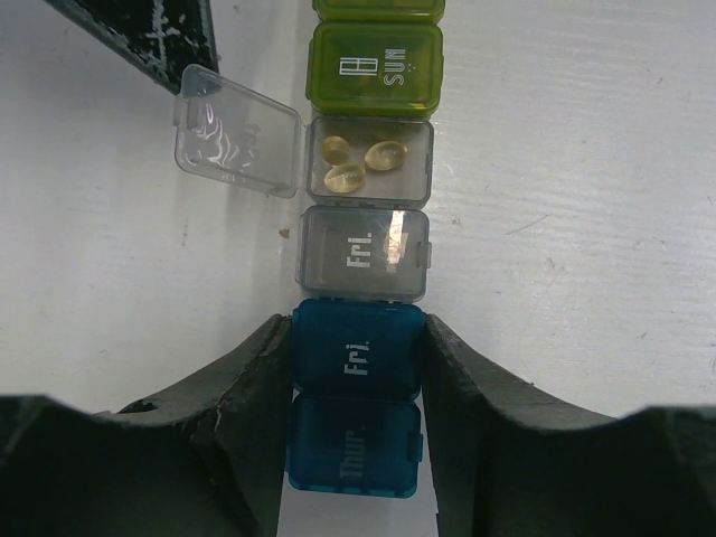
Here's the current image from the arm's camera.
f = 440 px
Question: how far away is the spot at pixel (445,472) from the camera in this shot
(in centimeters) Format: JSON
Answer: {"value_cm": 10.2}

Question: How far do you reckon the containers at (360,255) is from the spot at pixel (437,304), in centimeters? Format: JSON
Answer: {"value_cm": 3.8}

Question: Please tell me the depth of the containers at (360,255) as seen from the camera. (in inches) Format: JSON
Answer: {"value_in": 5.2}

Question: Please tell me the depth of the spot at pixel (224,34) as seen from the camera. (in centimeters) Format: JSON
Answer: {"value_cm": 16.1}

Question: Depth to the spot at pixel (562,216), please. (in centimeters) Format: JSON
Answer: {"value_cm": 15.2}

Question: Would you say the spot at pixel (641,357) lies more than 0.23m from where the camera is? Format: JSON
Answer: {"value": false}

